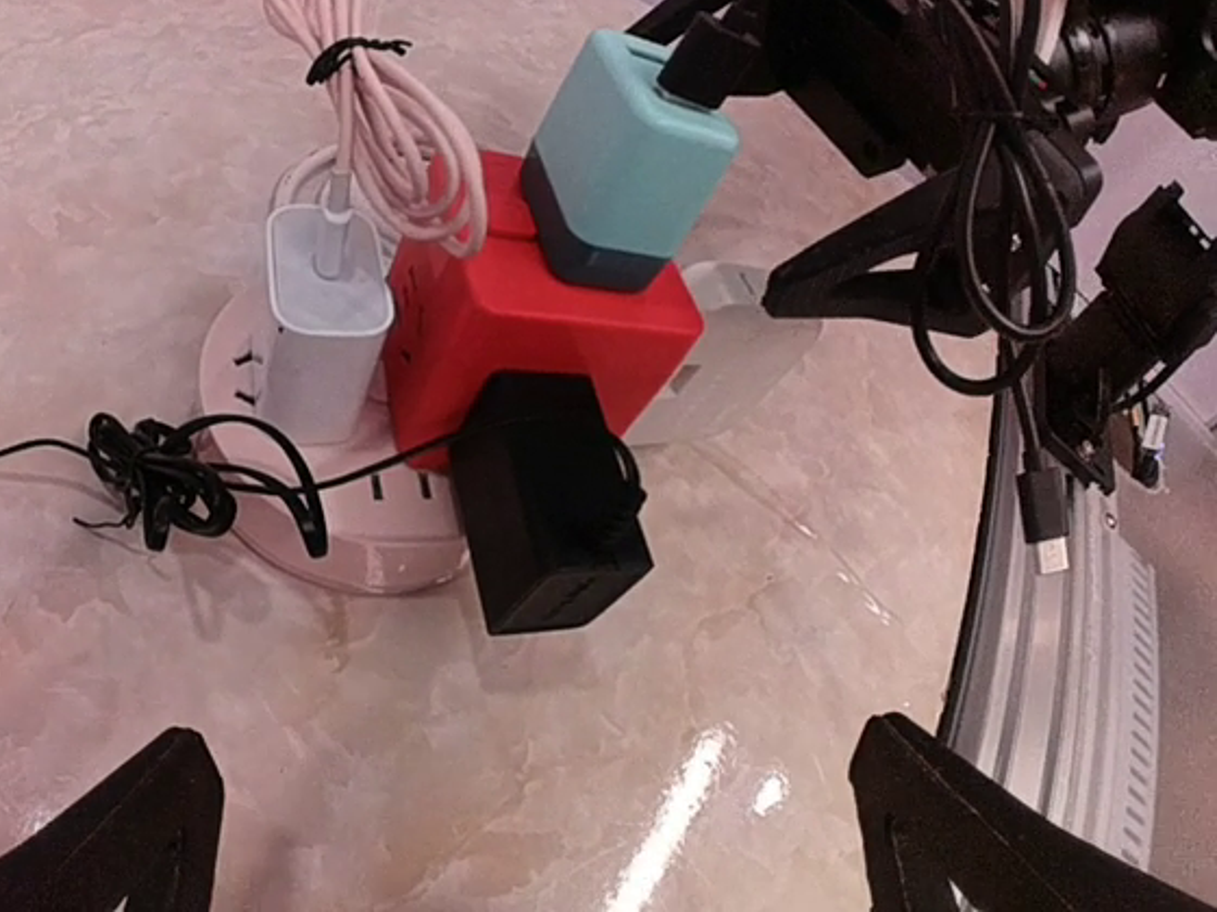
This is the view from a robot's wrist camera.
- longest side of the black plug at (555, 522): 57 millimeters
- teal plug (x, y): (620, 153)
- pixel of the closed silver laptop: no closed silver laptop visible
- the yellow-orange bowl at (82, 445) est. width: not in this picture
